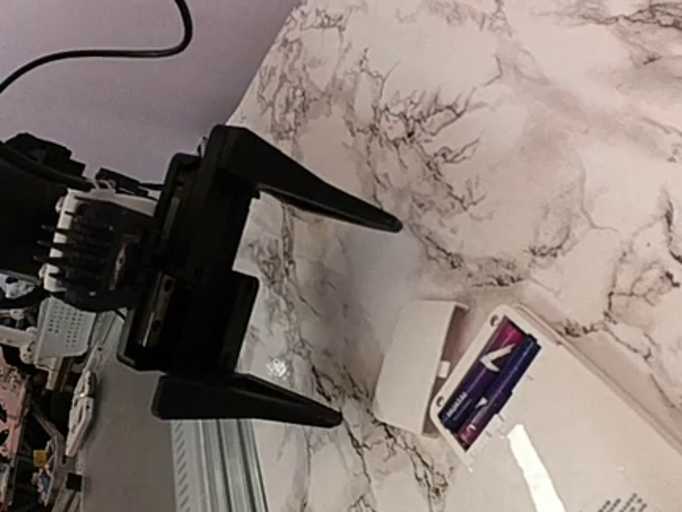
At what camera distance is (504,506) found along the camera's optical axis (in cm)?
15.1

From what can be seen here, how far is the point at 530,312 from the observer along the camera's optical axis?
189 mm

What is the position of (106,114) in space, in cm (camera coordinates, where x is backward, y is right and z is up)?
(-64.8, -30.2, 19.0)

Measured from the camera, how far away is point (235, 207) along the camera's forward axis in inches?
9.94

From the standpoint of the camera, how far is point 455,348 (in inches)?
8.54

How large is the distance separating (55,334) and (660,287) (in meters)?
1.089

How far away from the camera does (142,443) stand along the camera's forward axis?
0.520 meters

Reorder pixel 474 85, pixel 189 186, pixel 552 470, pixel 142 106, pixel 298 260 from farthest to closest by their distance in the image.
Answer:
pixel 142 106, pixel 298 260, pixel 474 85, pixel 189 186, pixel 552 470

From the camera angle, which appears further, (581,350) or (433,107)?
(433,107)

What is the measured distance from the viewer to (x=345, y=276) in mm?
305

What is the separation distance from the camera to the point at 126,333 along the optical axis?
0.740 ft

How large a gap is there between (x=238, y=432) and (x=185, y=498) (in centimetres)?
9.2

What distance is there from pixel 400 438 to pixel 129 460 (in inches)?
16.96

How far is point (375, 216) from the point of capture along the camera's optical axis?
22.6 cm

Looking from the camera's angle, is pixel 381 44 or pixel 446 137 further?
pixel 381 44

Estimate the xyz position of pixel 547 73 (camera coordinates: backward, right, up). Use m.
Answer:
(-0.221, 0.092, 0.080)

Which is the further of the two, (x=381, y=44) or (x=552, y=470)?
(x=381, y=44)

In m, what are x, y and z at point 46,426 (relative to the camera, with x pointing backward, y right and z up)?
(-3.071, -1.918, -1.115)

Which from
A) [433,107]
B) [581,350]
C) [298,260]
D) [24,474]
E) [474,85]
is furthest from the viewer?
[24,474]

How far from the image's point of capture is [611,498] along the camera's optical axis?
123 mm

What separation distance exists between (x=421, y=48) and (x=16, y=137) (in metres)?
0.266

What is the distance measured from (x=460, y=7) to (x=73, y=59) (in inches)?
20.23

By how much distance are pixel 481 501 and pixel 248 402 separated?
10.3 cm
